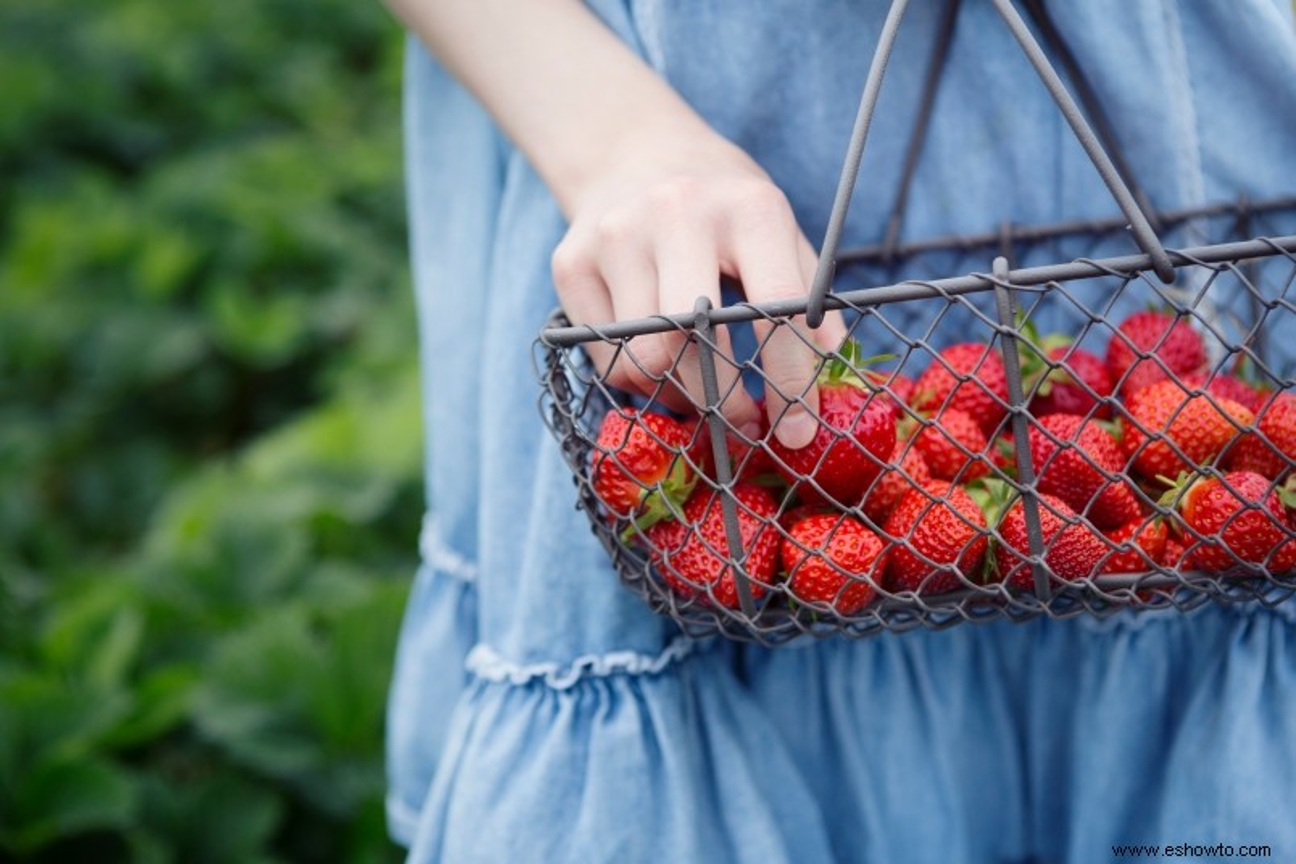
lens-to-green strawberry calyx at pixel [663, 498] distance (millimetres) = 529
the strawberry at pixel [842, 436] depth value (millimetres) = 515
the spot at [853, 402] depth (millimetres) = 534
